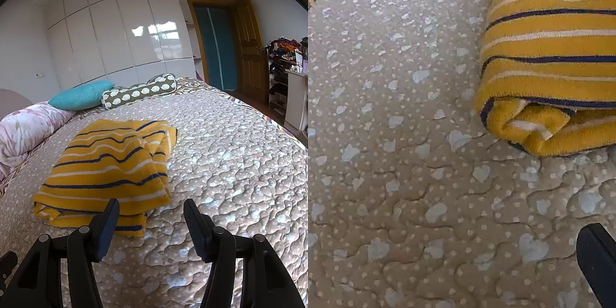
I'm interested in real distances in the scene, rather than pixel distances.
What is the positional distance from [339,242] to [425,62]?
187mm

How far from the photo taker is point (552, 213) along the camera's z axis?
0.178 meters

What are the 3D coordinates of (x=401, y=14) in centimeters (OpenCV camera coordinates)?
(-7.9, -18.3, 38.8)

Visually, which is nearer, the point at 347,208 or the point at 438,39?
the point at 347,208

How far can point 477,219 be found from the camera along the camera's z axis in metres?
0.188

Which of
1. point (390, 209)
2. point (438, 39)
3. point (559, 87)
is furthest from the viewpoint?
point (438, 39)

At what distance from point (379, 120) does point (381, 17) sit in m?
0.209

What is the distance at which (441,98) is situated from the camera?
0.865 ft

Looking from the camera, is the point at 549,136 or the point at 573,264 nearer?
the point at 573,264

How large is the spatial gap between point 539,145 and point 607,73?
6.4 centimetres

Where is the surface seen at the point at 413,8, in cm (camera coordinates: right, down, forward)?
(-6.3, -19.5, 39.6)

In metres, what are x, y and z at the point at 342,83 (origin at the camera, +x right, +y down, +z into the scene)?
(-0.128, -0.075, 0.319)

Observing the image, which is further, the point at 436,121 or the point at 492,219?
the point at 436,121

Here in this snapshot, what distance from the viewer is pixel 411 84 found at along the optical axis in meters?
0.285

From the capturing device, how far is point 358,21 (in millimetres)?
415

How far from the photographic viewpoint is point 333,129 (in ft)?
0.902

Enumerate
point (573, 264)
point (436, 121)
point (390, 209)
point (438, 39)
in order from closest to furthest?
1. point (573, 264)
2. point (390, 209)
3. point (436, 121)
4. point (438, 39)

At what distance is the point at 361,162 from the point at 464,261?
117 mm

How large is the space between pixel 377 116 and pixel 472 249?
15.0 centimetres

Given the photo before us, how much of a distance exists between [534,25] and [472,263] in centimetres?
16.2

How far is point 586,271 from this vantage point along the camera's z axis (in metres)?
0.099

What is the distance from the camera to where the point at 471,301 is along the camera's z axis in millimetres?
157

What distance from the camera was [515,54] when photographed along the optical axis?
20.5cm
